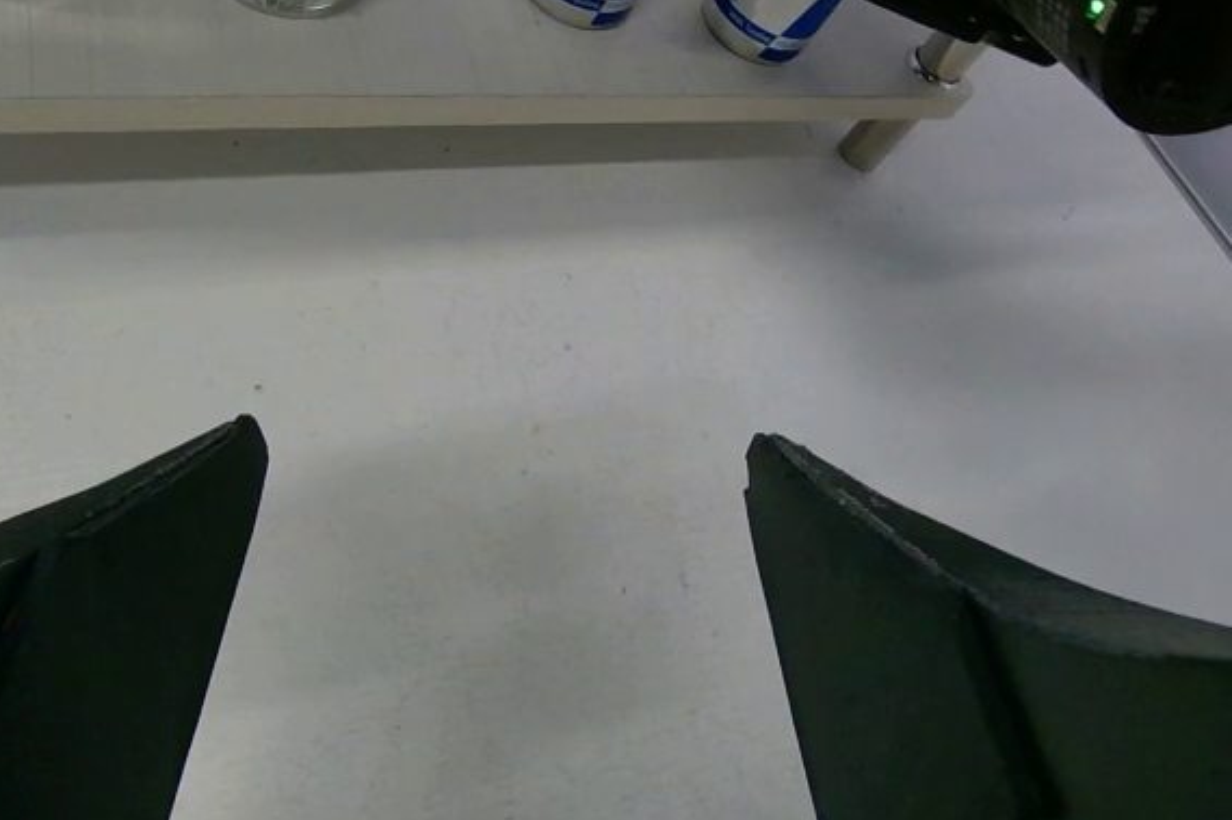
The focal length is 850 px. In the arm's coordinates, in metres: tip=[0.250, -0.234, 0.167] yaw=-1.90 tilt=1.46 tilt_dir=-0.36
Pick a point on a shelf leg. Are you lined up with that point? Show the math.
Shelf leg: at (945, 59)
Going straight down, the gripper lands at: (364, 646)
Gap right in the image ≈ 0.232 m
Gap up in the image ≈ 0.275 m
Image right, in the arm's axes = (cos(yaw), sin(yaw)) = (cos(-1.90), sin(-1.90)) = (-0.323, -0.946)
Image up, in the arm's axes = (-sin(yaw), cos(yaw)) = (0.946, -0.323)
Move = gap right × image right + gap up × image up = 0.232 × (-0.323, -0.946) + 0.275 × (0.946, -0.323) = (0.185, -0.308) m
Target = tip + move = (0.250, -0.234) + (0.185, -0.308) = (0.435, -0.542) m
Length of the move = √(0.185² + (-0.308)²) = 0.359 m
Lined up (within 0.02 m)? 0.359 ≥ 0.02, so no
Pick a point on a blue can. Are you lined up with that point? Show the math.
Blue can: at (767, 5)
Going straight down, the gripper lands at: (364, 646)
Gap right in the image ≈ 0.119 m
Gap up in the image ≈ 0.242 m
Image right, in the arm's axes = (cos(yaw), sin(yaw)) = (cos(-1.90), sin(-1.90)) = (-0.323, -0.946)
Image up, in the arm's axes = (-sin(yaw), cos(yaw)) = (0.946, -0.323)
Move = gap right × image right + gap up × image up = 0.119 × (-0.323, -0.946) + 0.242 × (0.946, -0.323) = (0.190, -0.191) m
Target = tip + move = (0.250, -0.234) + (0.190, -0.191) = (0.440, -0.425) m
Length of the move = √(0.190² + (-0.191)²) = 0.269 m
Lined up (within 0.02 m)? 0.269 ≥ 0.02, so no
